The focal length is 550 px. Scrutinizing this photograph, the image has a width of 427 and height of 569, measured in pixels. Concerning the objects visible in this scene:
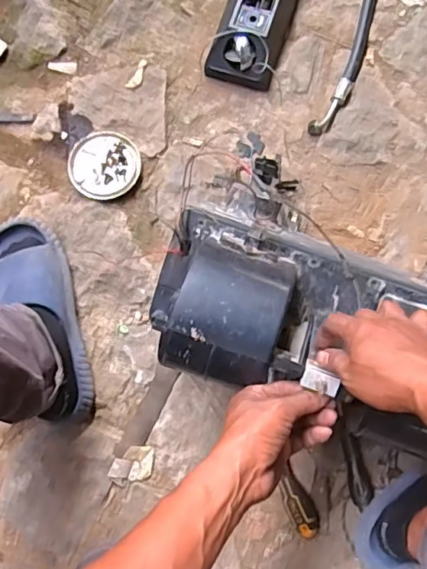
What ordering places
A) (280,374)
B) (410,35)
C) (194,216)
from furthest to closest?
(410,35), (194,216), (280,374)

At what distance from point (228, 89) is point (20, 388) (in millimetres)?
537

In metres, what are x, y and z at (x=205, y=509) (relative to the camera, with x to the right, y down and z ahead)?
(-0.006, 0.169, 0.418)

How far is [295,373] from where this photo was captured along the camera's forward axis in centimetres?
51.6

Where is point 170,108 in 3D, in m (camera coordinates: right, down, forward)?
(-0.065, -0.272, 0.844)

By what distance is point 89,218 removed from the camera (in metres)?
0.813

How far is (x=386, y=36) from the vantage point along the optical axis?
84.5cm

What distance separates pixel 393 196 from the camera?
808mm

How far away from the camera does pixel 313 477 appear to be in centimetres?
74.8

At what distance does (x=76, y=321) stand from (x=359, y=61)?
0.575m

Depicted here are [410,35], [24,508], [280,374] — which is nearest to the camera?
[280,374]

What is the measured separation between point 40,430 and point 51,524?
12.3cm

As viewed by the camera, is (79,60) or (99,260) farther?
(79,60)

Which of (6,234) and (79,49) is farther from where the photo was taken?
(79,49)

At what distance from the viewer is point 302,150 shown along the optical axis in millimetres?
824

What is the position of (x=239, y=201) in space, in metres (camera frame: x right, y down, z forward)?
(0.032, -0.100, 0.656)

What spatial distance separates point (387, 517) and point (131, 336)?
413 millimetres

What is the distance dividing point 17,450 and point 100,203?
0.362m

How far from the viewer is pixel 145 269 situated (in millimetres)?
800

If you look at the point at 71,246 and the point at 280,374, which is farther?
the point at 71,246

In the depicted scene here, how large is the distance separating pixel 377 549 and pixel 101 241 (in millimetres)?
549

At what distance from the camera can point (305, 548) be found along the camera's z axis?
727 mm

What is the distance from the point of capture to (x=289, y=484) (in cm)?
72.4
